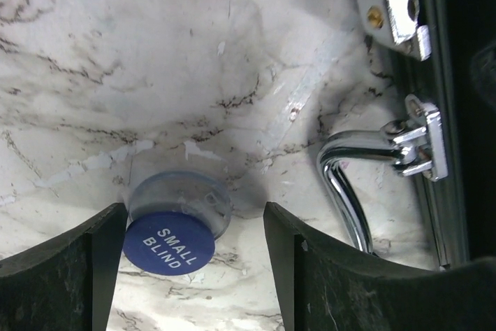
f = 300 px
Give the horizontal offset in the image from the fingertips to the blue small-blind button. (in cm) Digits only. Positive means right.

-1.4

